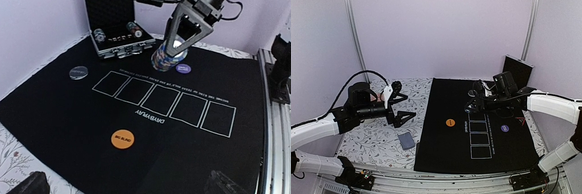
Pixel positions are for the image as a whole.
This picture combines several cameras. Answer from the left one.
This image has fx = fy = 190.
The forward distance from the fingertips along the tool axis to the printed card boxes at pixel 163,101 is 35.3 cm.
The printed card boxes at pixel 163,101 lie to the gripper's right.
